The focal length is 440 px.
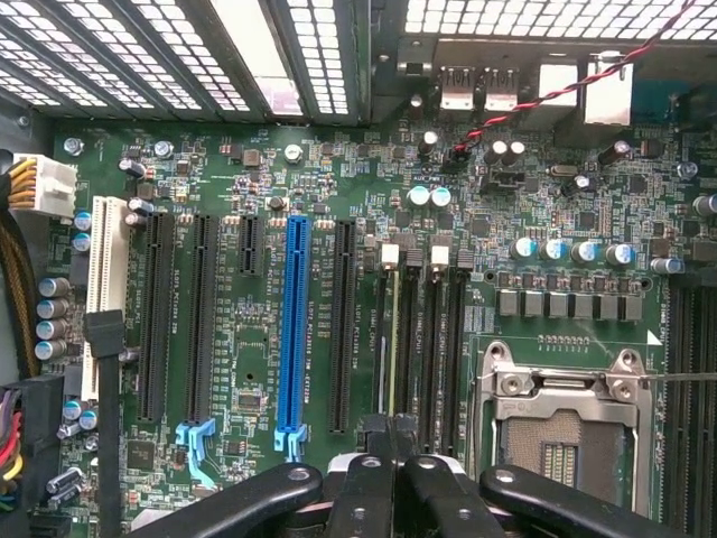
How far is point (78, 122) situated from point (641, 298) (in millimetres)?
261

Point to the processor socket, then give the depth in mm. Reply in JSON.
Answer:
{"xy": [561, 425], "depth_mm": 186}

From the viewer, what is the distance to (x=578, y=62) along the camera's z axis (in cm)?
16.5

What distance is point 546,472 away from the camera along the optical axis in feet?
0.610

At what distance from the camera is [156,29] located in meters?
0.125

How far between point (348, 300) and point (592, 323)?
0.345 feet

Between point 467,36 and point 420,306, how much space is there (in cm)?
10.5

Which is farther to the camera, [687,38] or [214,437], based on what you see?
[214,437]

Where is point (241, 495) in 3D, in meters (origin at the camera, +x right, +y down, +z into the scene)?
(-0.024, 0.046, 0.090)

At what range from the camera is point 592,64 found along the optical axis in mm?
163

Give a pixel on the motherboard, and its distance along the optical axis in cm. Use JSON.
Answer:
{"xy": [241, 360], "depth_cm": 19.4}

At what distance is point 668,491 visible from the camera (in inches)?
7.29

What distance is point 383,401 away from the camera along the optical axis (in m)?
0.189

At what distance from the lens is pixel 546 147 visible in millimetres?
192

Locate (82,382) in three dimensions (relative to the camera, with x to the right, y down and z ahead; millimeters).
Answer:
(-121, 48, 192)

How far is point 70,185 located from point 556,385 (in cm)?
22.9

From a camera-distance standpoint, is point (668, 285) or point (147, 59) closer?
point (147, 59)

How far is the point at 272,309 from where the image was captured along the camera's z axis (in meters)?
0.194

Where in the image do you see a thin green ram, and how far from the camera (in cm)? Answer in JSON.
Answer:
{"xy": [389, 348], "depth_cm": 19.0}

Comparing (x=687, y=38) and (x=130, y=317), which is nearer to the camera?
(x=687, y=38)
